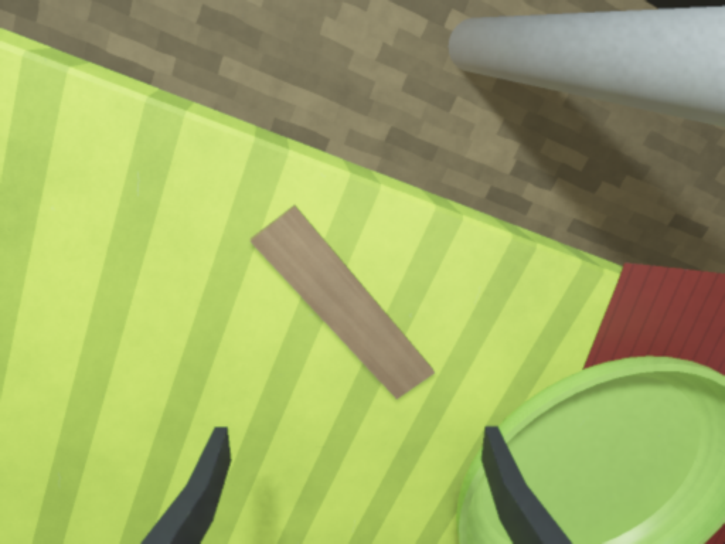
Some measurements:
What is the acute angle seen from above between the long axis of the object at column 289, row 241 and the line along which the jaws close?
54°

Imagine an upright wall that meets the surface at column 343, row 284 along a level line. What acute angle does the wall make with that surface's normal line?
0°

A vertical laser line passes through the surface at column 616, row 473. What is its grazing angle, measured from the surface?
90°

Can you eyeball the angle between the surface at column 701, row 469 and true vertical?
63°

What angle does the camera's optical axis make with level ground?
63°

